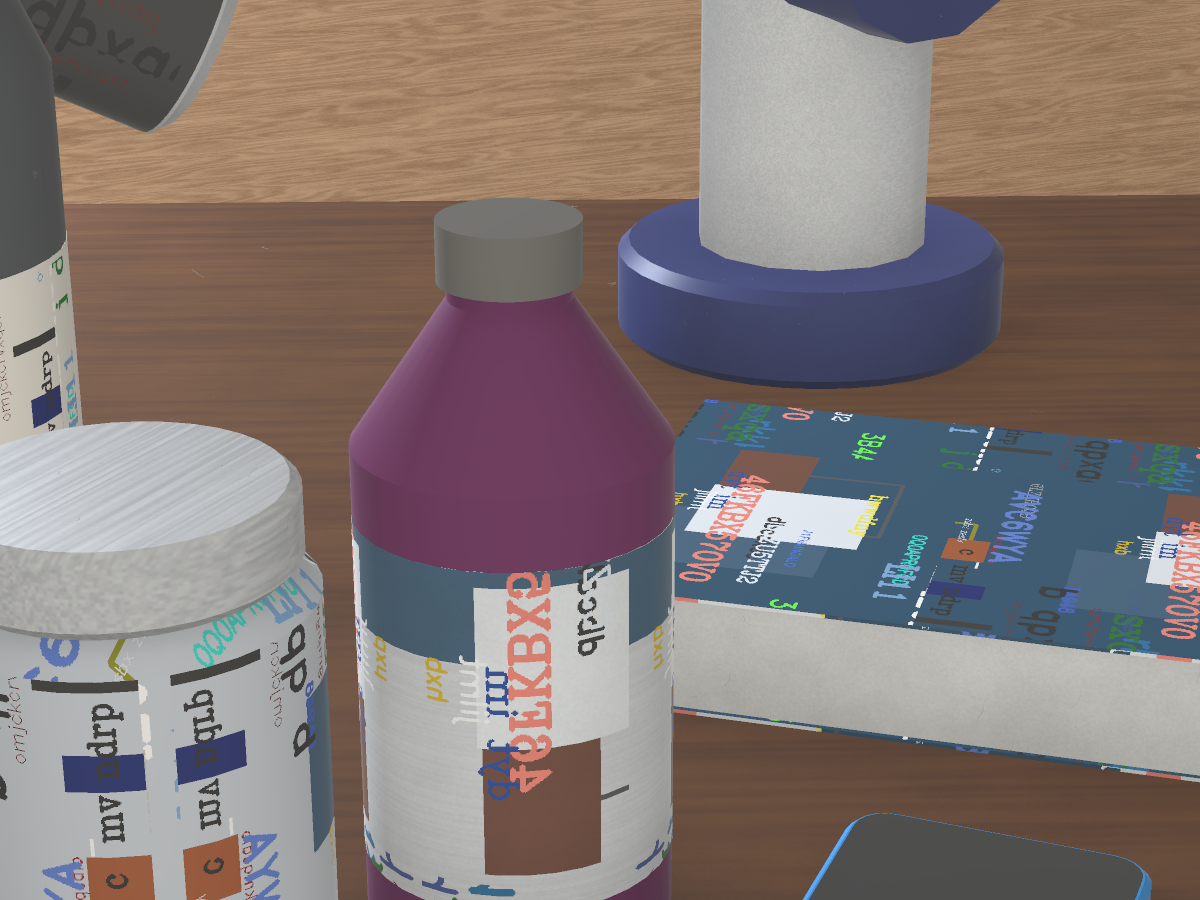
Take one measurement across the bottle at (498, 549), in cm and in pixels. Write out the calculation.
Physical size ≈ 6.6 cm
Opposite edges: (352, 549), (674, 549)
Size in the image = 674 - 352 = 322 px
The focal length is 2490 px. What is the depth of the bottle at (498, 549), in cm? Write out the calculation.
Distance = focal length × physical size / size in the image = 2490 × 6.6 / 322 = 51.0 cm
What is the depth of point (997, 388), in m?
0.862
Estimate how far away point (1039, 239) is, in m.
1.030
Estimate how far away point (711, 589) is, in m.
0.628
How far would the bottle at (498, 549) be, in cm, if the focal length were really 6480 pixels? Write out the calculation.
Distance = focal length × physical size / size in the image = 6480 × 6.6 / 322 = 132.8 cm
